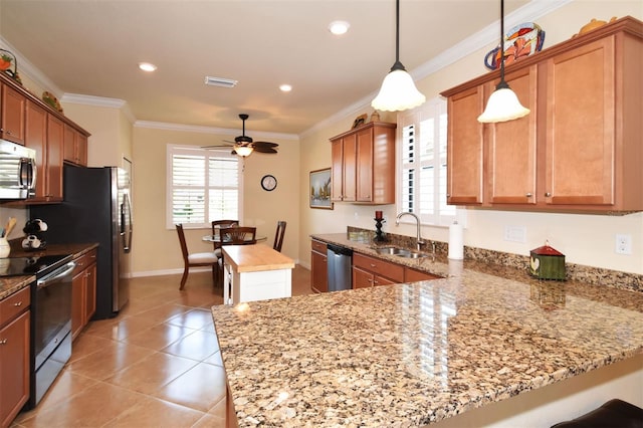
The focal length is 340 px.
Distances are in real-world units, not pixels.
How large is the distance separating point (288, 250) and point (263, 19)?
503 cm

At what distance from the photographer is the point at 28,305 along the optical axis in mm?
2162

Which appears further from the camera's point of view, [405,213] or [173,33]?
[405,213]

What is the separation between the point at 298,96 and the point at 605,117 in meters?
3.47

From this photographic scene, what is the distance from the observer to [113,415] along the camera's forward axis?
2.19 m

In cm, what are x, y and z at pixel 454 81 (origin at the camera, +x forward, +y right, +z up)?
(316, 124, 123)

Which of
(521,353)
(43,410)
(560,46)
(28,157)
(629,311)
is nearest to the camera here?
(521,353)

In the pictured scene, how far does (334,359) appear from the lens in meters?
1.00

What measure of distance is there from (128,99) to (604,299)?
540cm

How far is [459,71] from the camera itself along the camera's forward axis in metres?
3.11

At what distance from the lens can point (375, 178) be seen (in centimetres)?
397

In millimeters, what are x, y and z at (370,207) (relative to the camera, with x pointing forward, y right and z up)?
(4570, 655, 88)

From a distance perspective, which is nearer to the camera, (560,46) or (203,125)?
(560,46)

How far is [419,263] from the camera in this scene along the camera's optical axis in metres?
2.71

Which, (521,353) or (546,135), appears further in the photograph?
(546,135)

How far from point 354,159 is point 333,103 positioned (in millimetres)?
1041

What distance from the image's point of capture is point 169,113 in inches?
210

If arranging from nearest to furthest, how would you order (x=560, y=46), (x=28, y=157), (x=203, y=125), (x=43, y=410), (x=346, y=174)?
(x=560, y=46)
(x=43, y=410)
(x=28, y=157)
(x=346, y=174)
(x=203, y=125)

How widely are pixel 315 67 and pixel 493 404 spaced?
3.29m

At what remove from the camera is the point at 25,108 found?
2834 millimetres

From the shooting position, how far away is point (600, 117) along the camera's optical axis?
5.67 feet

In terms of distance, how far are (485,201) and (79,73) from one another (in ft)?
14.1

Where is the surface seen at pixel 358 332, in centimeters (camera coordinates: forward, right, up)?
(121, 13, -42)
